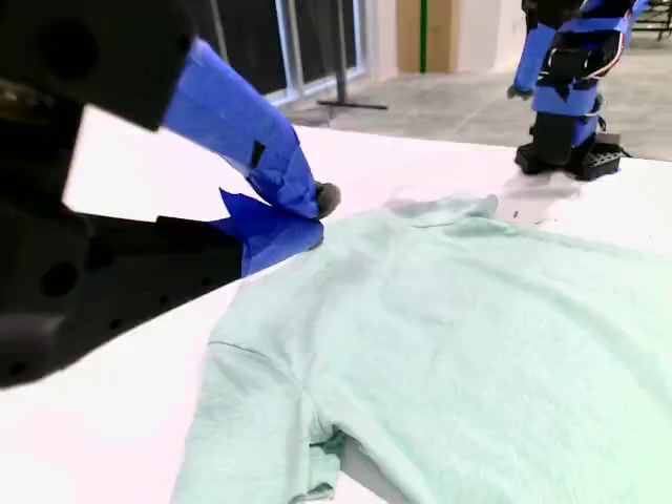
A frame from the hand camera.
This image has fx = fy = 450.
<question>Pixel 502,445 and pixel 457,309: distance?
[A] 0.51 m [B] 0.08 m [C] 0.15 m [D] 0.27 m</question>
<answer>B</answer>
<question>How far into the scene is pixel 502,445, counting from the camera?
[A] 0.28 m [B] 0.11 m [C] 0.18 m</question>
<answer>C</answer>
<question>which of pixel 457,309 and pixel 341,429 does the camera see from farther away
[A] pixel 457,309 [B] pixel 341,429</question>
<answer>A</answer>
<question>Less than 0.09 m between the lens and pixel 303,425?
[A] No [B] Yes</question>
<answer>A</answer>
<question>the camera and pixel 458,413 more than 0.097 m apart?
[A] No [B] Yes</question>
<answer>B</answer>
